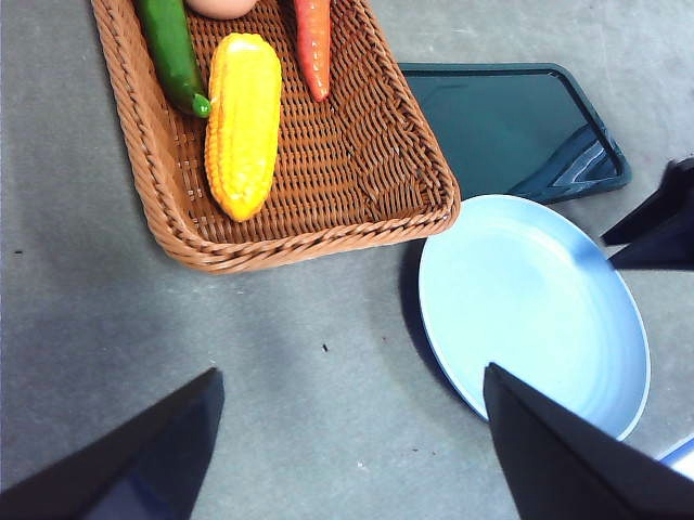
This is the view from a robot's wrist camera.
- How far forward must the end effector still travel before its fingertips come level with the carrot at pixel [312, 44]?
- 31.2 centimetres
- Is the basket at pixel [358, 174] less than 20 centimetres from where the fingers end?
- nope
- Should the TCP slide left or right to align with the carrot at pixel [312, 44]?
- left
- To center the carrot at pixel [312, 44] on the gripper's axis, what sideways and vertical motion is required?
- left 3.4 centimetres / up 9.4 centimetres
